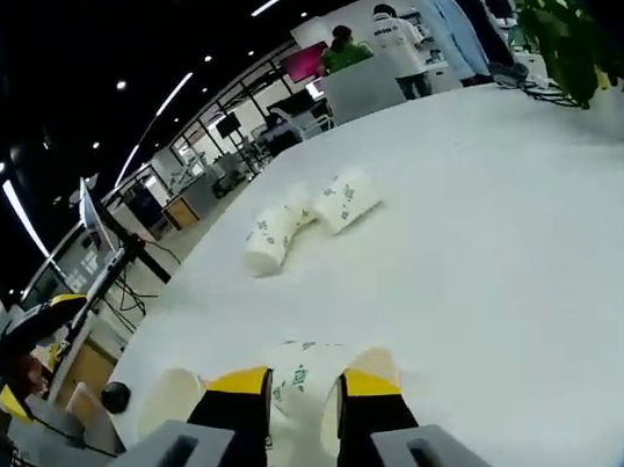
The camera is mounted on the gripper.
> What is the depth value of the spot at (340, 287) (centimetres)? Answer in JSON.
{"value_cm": 25.2}
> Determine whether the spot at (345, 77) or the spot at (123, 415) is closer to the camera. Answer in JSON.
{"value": "spot at (123, 415)"}
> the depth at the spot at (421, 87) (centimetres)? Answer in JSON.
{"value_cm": 201.6}
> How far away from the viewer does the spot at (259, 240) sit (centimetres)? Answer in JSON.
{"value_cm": 31.7}
